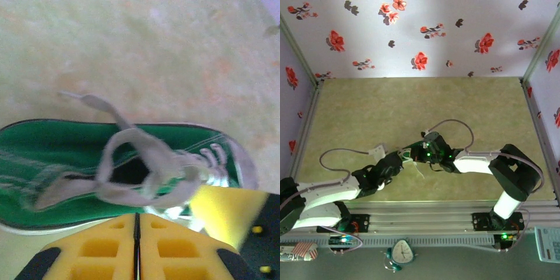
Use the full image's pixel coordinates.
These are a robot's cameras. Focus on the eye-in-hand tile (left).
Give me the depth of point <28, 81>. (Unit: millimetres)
156
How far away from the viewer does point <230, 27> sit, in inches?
15.2
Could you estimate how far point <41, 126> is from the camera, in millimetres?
121
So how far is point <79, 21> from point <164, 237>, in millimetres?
190
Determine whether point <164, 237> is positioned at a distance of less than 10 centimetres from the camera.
yes
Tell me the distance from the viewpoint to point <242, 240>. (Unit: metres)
0.109
